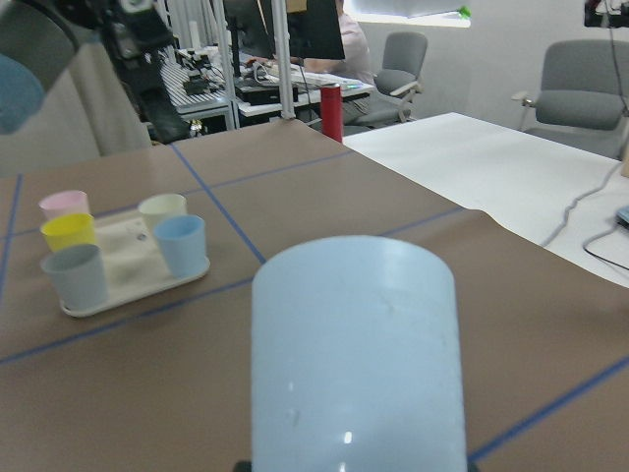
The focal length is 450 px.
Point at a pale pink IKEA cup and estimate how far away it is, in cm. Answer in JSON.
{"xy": [66, 202], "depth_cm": 85.1}
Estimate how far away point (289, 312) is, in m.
0.118
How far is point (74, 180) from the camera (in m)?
1.140
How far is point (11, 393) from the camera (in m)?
0.542
